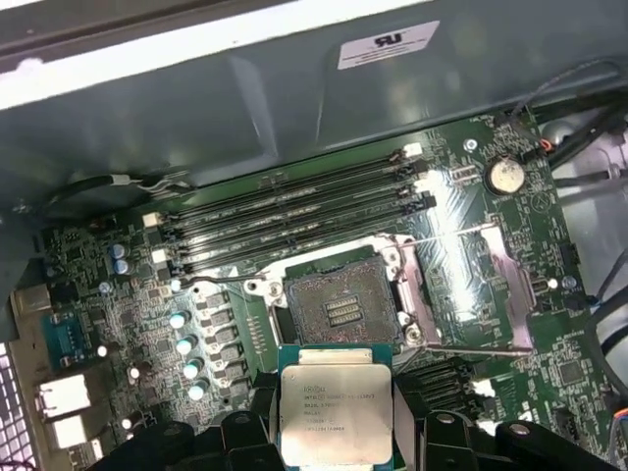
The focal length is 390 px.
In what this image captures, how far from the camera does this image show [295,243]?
22.6 cm

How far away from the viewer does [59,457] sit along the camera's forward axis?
7.79 inches

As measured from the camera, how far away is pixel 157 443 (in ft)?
0.330

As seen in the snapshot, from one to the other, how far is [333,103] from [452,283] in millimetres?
131

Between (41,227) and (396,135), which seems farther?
(396,135)

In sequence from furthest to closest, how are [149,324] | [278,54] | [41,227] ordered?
[149,324] → [41,227] → [278,54]

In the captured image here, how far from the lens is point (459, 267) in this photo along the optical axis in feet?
0.752

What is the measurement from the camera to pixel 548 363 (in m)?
0.229

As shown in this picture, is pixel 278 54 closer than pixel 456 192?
Yes

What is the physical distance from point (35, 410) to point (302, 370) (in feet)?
0.476

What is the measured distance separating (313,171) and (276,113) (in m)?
0.078

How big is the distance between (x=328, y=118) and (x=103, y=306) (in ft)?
0.547

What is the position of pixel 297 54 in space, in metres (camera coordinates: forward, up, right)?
(0.111, 0.053, -0.004)

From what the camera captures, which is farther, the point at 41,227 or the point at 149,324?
the point at 149,324

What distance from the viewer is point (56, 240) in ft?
0.739

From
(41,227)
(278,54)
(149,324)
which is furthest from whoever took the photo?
(149,324)

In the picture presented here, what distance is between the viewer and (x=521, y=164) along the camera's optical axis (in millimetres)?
232

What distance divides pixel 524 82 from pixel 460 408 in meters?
0.178

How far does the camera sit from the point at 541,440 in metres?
0.100

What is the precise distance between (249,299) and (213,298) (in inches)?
0.81

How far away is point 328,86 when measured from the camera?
13.9cm

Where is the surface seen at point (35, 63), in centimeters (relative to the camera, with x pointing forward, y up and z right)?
(7.8, 3.6, -5.6)

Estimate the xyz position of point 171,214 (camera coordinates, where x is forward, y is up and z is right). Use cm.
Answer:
(22.1, 1.5, -8.0)
